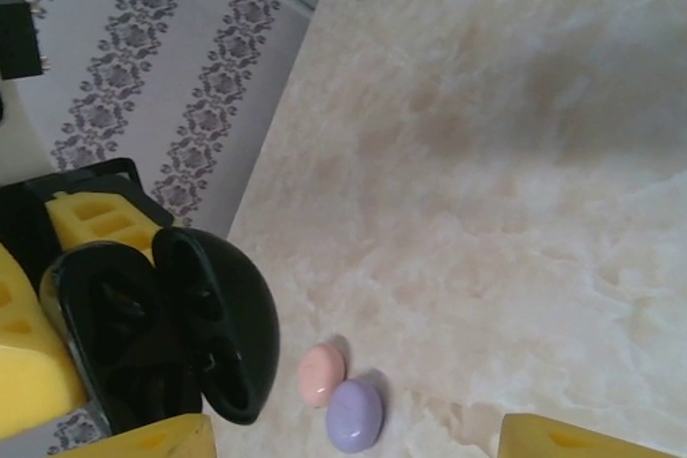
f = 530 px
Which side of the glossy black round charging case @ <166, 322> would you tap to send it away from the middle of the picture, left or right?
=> right
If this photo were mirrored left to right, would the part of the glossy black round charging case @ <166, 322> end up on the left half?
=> no
